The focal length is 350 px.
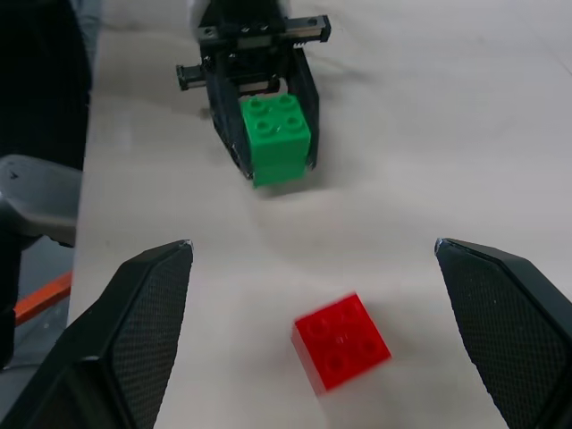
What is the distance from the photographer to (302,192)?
0.731 ft

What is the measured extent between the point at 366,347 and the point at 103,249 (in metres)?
0.152

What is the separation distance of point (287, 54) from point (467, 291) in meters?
0.183

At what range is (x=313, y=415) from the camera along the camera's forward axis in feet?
0.522

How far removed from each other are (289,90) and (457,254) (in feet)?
0.542

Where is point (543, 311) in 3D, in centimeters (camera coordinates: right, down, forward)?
(4.8, 1.8, 6.3)

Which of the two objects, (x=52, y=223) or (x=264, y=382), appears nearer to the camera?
(x=264, y=382)

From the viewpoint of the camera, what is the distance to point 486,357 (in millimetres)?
79

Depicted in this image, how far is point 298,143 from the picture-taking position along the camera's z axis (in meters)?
0.186

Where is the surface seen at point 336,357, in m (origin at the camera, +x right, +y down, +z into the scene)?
(0.023, 0.059, 0.145)

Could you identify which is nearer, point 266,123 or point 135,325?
point 135,325

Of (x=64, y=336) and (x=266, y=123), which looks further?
(x=266, y=123)

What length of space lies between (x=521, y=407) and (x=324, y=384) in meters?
0.083

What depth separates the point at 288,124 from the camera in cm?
18.2

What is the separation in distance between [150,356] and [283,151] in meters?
0.136

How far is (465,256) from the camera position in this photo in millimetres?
87

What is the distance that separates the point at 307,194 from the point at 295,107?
0.184 feet

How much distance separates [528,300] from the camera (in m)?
0.066

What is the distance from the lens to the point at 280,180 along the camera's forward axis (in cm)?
20.8

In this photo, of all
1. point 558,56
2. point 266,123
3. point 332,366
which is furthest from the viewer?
point 558,56

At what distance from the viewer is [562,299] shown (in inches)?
2.60

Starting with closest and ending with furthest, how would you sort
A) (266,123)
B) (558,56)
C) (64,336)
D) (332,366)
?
(64,336) < (332,366) < (266,123) < (558,56)

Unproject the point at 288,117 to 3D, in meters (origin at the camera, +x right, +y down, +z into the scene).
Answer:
(0.004, -0.050, 0.184)
